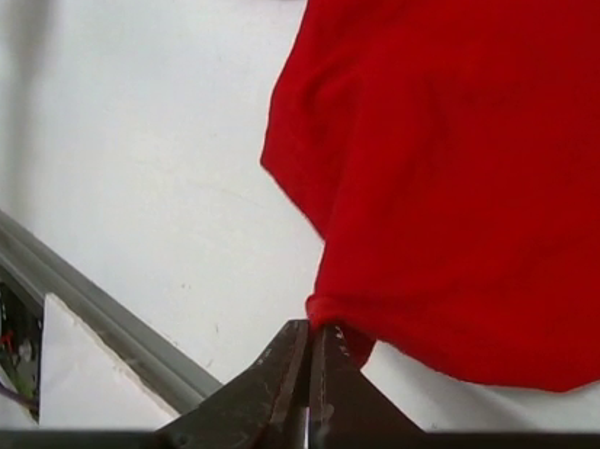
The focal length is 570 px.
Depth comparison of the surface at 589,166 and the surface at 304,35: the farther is the surface at 304,35.
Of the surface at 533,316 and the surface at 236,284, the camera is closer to the surface at 533,316.
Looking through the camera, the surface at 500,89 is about 16.1cm away.
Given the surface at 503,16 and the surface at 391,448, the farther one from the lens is the surface at 503,16.
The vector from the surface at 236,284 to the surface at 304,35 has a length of 11.4cm.
